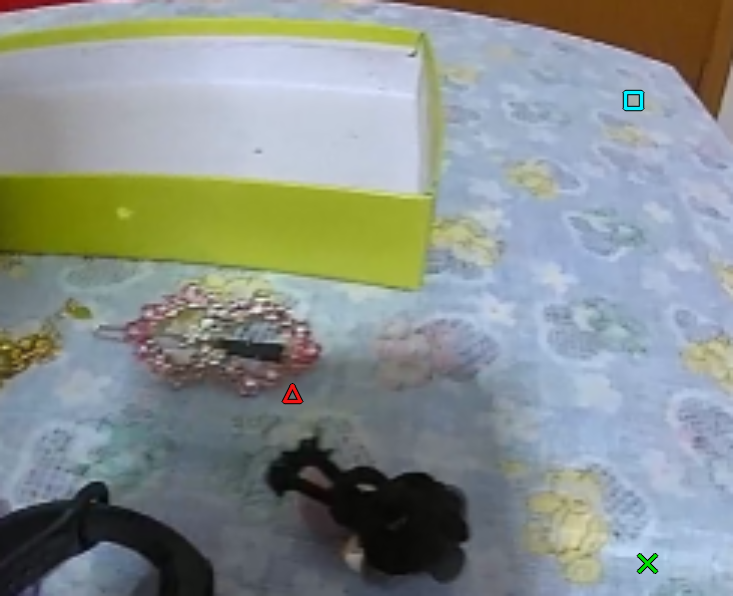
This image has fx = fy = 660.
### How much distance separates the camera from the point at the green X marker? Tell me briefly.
About 13.8cm.

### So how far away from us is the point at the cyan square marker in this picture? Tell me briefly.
Depth: 35.2cm.

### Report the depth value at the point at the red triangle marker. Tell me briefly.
Estimated at 16.4cm.

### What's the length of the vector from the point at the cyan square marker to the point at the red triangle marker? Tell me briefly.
Best guess: 29.7cm.

